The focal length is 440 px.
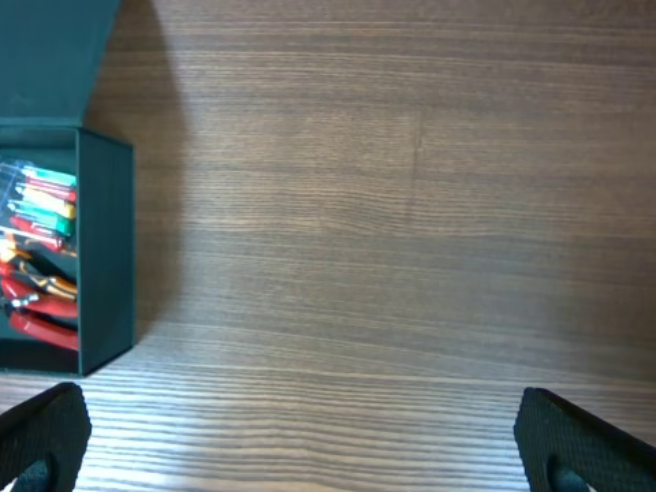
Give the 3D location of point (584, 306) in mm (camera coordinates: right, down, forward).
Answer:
(209, 50, 372)

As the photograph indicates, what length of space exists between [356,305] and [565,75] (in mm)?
250

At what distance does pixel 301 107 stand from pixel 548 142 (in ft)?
0.664

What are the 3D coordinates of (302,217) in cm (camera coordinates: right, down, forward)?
(-2.2, -2.4, 37.4)

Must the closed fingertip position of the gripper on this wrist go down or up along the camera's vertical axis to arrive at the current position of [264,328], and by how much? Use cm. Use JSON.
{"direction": "down", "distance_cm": 3.7}

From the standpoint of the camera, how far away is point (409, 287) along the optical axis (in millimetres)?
375

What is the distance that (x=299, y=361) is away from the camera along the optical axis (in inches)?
15.01

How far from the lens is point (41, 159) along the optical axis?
37.4 cm

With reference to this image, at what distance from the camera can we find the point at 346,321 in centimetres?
37.8

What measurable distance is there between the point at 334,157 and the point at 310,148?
0.069ft

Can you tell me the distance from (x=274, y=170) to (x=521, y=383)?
27.3 cm

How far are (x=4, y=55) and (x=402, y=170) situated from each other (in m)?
0.320

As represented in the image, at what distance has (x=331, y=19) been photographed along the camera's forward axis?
0.364 metres

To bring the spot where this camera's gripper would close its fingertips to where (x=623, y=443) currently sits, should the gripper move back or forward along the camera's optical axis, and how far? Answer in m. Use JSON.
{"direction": "back", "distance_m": 0.024}

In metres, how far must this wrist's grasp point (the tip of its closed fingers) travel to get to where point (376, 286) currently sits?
0.285

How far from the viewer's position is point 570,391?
37.6 cm

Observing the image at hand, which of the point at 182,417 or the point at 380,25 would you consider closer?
the point at 380,25

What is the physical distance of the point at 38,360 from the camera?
0.341 metres

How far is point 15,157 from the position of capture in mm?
373

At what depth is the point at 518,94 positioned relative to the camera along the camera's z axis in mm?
364

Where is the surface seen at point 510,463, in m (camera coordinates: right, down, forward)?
(0.154, 0.184, 0.381)

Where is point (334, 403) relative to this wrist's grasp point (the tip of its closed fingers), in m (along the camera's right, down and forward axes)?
(0.010, 0.101, 0.288)

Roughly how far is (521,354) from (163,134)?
35.4cm
